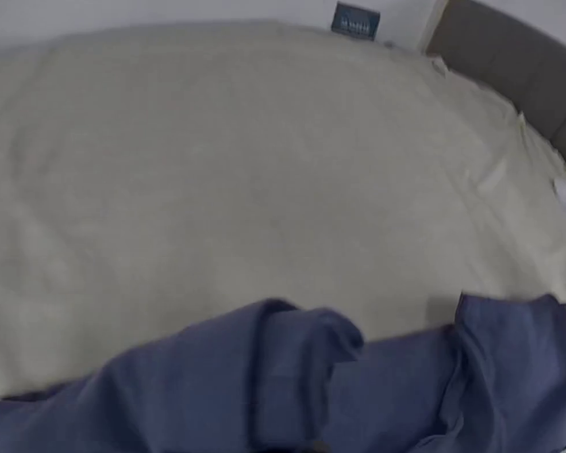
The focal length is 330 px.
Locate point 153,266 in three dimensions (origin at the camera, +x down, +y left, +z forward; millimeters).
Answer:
(26, 93, 222)

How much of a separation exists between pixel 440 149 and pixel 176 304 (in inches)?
17.27

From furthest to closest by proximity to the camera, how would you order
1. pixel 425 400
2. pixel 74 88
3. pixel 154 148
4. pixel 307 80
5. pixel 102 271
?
pixel 307 80, pixel 74 88, pixel 154 148, pixel 102 271, pixel 425 400

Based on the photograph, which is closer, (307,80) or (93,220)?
(93,220)

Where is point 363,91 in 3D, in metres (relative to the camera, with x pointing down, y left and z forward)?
(-0.250, -0.141, 0.556)

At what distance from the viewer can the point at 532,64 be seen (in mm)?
665

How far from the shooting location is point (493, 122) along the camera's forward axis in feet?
2.10

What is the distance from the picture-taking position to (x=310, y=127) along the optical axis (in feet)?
1.35

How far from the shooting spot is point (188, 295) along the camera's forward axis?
211 mm

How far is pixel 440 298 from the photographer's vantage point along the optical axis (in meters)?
0.26

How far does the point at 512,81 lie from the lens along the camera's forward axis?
0.74 meters

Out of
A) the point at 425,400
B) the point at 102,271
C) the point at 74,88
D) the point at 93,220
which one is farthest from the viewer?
the point at 74,88

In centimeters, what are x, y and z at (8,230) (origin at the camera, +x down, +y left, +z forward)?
(-1.0, 23.3, 21.6)

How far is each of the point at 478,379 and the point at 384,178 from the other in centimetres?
24.7

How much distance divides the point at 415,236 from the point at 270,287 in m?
0.16

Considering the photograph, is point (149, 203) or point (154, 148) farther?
point (154, 148)

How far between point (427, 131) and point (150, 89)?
0.42 m

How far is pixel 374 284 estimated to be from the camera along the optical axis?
25.2 centimetres

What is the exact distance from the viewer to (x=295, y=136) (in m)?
0.39

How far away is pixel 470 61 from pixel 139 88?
98.3cm

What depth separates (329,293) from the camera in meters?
0.24

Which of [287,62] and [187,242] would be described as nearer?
[187,242]

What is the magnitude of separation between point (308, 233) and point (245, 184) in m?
0.08
